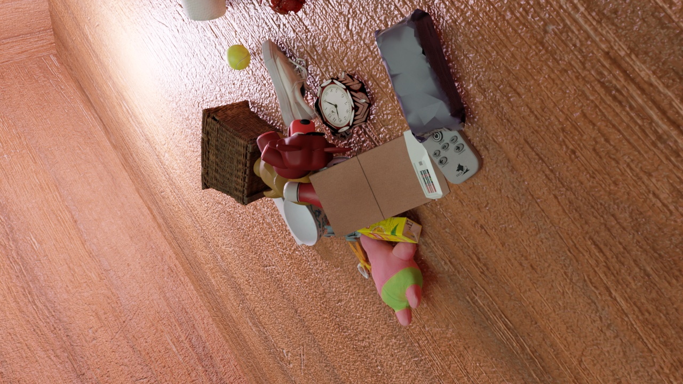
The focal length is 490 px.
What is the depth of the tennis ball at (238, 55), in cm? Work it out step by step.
Opposite edges: (238, 44), (238, 70)
Actual size across the view ≈ 6.8 cm
Apparent size = 70 − 44 = 26 px
Depth = focal length × actual size / apparent size = 490 × 6.8 / 26 = 128.2 cm
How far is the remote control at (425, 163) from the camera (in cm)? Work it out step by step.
Opposite edges: (409, 130), (440, 198)
Actual size across the view ≈ 14.2 cm
Apparent size = √((440 − 409)² + (198 − 130)²) = 75 px
Depth = focal length × actual size / apparent size = 490 × 14.2 / 75 = 92.8 cm
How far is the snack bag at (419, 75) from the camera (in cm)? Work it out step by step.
Opposite edges: (413, 10), (457, 130)
Actual size across the view ≈ 21.1 cm
Apparent size = √((457 − 413)² + (130 − 10)²) = 128 px
Depth = focal length × actual size / apparent size = 490 × 21.1 / 128 = 80.8 cm
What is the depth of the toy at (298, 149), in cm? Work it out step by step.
Opposite edges: (257, 138), (351, 149)
Actual size across the view ≈ 19.8 cm
Apparent size = √((351 − 257)² + (149 − 138)²) = 95 px
Depth = focal length × actual size / apparent size = 490 × 19.8 / 95 = 102.1 cm
